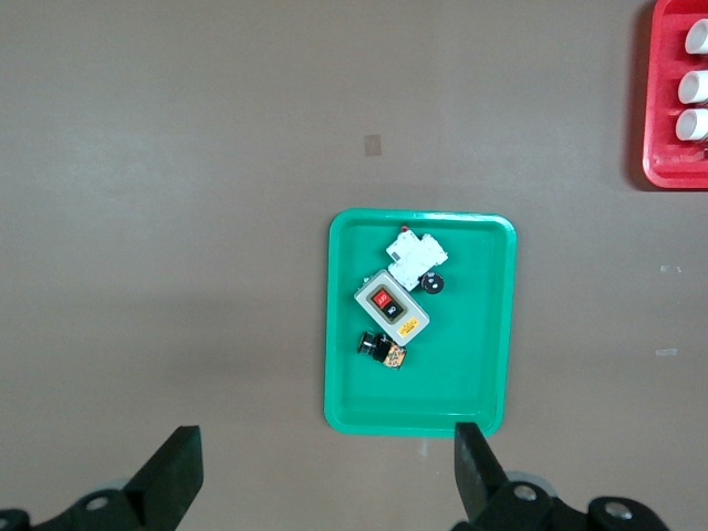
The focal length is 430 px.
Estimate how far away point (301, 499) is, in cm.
67.5
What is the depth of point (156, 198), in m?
0.623
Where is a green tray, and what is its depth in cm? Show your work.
Location: (450, 381)
Opposite edges: (414, 435), (424, 212)
Apparent span = √((424 - 414)² + (435 - 212)²) = 223 px
Actual span ≈ 32.7 cm
Depth = focal length · actual span / apparent span = 430 · 32.7 / 223 = 63.1 cm
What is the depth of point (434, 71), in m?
0.600
